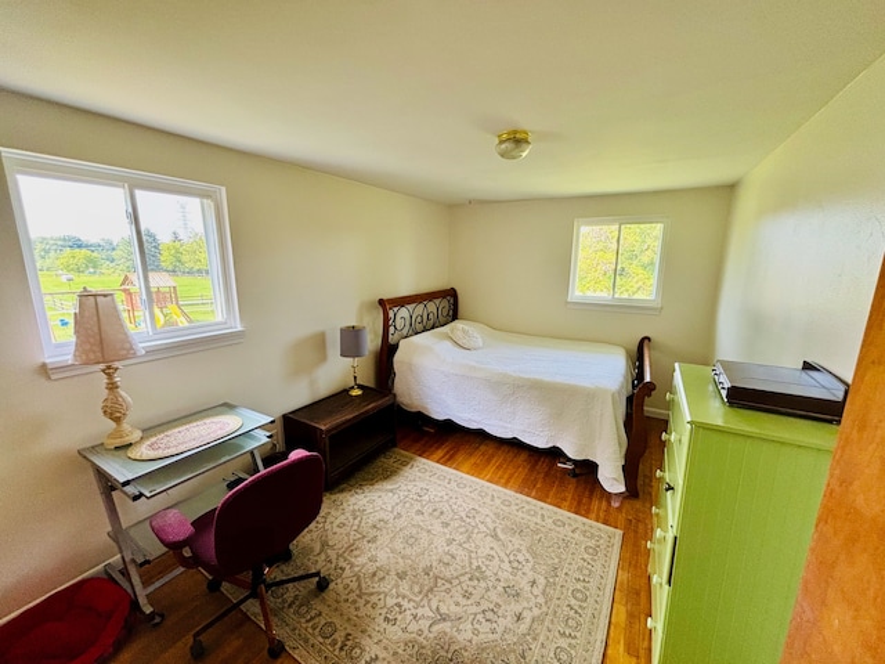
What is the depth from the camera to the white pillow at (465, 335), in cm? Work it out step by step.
Edge pixels: (447, 330), (483, 343)
True size parallel to the image plane ≈ 40.9 cm
Apparent size = √((483 - 447)² + (343 - 330)²) = 38 px
Focal length ≈ 340 px
Distance = focal length · true size / apparent size = 340 · 40.9 / 38 = 365.9 cm
